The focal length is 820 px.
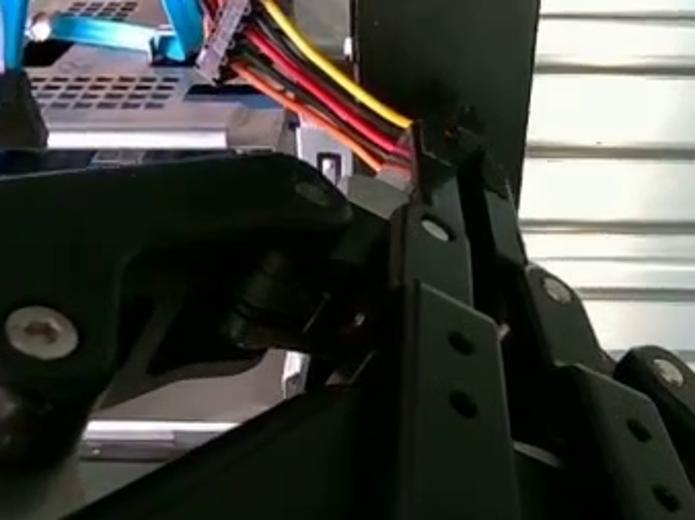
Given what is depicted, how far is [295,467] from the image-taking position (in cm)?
7.8

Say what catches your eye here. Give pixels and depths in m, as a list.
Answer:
- disk (116, 118): 0.213 m

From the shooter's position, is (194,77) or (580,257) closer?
(194,77)

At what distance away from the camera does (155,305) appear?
0.100 meters

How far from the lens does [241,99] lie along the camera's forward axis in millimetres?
228

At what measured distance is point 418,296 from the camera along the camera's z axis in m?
0.099

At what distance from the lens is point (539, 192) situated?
1.239 ft

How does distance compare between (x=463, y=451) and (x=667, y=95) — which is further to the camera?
(x=667, y=95)

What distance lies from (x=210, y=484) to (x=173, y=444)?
0.168 meters

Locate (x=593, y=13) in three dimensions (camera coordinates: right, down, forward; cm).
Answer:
(10.2, -10.2, 32.9)

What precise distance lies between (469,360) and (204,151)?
0.432 feet

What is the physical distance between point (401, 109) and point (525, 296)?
6.3 centimetres

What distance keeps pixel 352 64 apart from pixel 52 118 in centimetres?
9.0

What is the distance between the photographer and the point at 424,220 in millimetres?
122

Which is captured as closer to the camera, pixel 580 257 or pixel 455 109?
pixel 455 109

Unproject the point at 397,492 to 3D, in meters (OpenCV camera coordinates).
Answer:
(0.004, 0.020, 0.071)

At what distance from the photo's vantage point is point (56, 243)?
8.5 centimetres

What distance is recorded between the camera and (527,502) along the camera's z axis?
0.087 metres
